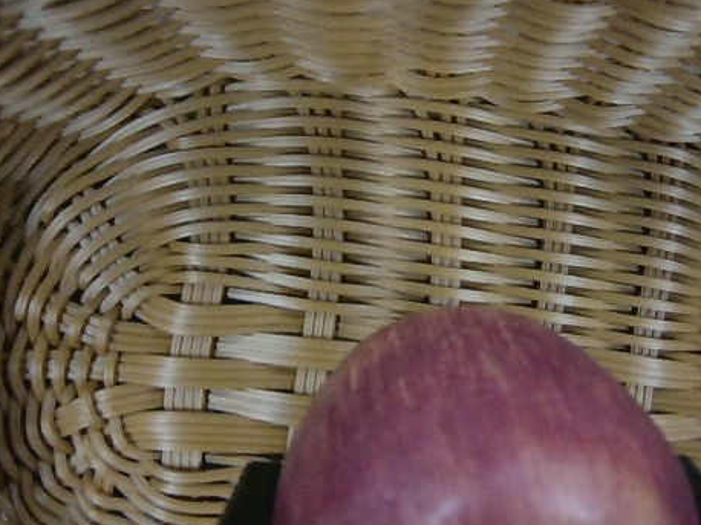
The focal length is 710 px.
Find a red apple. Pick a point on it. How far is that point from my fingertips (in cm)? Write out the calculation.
Where the fingertips would meet: pixel (464, 482), depth: about 16.0 cm
Red apple: pixel (467, 455), depth: about 11.6 cm
Forward = object depth - fingertip depth = 11.6 - 16.0 = -4.4 cm
Right of the fingertips: about -0.3 cm
Down from the fingertips: about -2.0 cm
Distance = sqrt(forward^2 + right^2 + down^2) = sqrt((-4.4)^2 + (-0.3)^2 + (-2.0)^2) = 4.8 cm
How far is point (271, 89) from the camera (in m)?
0.195
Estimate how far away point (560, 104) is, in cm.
20.2
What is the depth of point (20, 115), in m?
0.172
